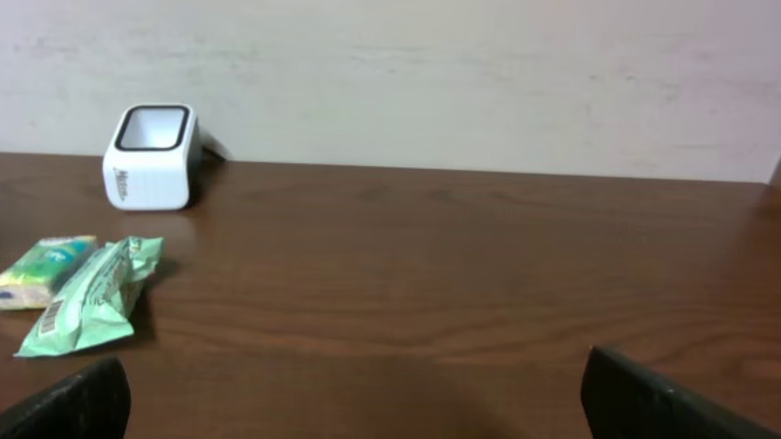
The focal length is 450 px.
(1) you're the gripper. is the green packet @ (84, 318) less than 11 cm from your fingertips? True or false?
Solution: False
